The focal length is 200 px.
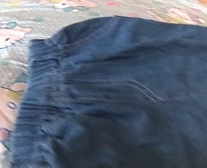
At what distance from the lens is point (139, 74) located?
0.715 ft

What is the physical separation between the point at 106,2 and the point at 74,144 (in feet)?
1.148

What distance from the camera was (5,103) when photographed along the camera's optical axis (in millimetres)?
191

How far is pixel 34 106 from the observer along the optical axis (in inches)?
6.62

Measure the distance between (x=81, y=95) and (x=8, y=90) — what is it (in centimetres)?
8.9

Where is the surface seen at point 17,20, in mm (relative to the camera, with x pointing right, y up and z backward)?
(-163, 125, -336)

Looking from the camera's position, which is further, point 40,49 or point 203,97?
point 40,49

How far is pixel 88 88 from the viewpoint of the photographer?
0.623 ft

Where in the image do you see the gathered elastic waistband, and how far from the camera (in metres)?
(38,92), 0.182 metres

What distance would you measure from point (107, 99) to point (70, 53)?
8.3cm

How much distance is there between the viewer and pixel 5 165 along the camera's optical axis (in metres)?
0.144

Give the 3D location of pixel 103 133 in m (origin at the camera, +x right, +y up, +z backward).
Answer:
(0.000, -0.039, -0.153)

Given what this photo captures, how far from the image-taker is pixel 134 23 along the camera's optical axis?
11.22 inches

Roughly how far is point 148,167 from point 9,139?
0.409ft

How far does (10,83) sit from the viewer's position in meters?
0.214

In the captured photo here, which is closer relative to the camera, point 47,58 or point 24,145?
point 24,145

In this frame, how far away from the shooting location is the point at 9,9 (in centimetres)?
37.9
